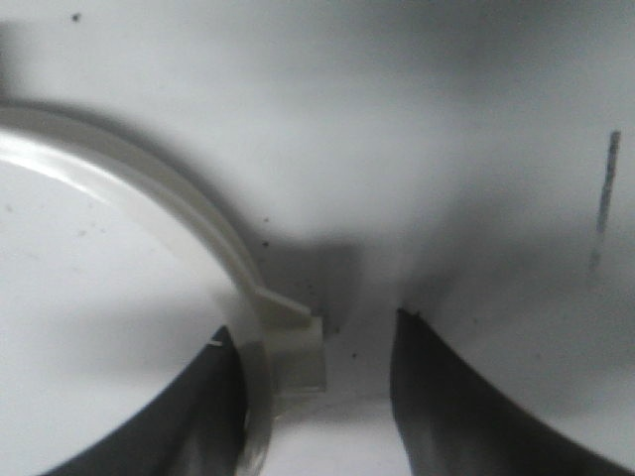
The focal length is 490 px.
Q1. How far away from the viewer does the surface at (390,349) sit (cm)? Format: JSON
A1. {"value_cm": 13.0}

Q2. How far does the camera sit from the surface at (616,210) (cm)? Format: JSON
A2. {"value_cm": 11.9}

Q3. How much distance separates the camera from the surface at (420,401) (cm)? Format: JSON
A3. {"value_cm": 9.4}

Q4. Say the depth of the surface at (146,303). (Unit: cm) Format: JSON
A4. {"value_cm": 12.1}

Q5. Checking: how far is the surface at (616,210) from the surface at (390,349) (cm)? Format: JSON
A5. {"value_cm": 6.5}

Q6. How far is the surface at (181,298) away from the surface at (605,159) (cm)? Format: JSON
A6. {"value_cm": 10.6}

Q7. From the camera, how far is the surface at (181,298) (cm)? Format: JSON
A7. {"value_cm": 12.0}

